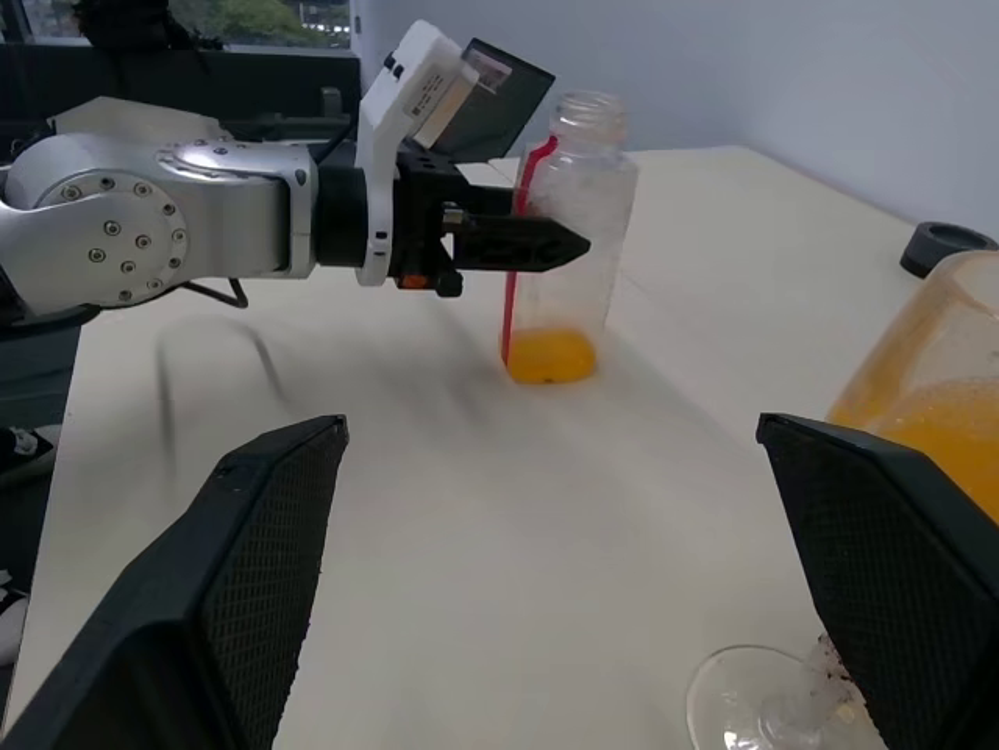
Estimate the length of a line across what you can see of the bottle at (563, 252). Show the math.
True span ≈ 16.8 cm
Edge pixels: (540, 384), (593, 92)
Span in pixels = √((593 − 540)² + (384 − 92)²) = 297 px
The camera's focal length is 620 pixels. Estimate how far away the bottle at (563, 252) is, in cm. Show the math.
Depth = focal length × true span / span in pixels = 620 × 16.8 / 297 = 35.1 cm
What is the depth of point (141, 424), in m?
0.32
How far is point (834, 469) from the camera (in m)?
0.08
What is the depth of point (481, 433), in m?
0.34
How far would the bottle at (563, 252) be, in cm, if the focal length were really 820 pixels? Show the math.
Depth = focal length × true span / span in pixels = 820 × 16.8 / 297 = 46.4 cm
